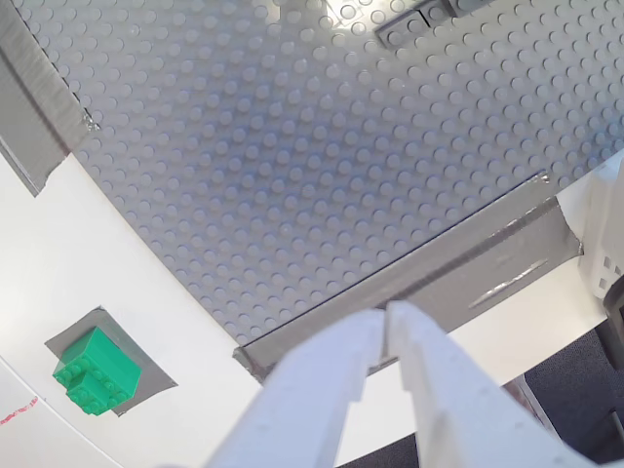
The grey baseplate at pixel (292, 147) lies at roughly 193 mm from the camera.
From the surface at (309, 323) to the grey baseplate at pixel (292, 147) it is 78 mm.
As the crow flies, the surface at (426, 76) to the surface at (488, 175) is 47 mm.
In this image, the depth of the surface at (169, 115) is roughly 183 mm.
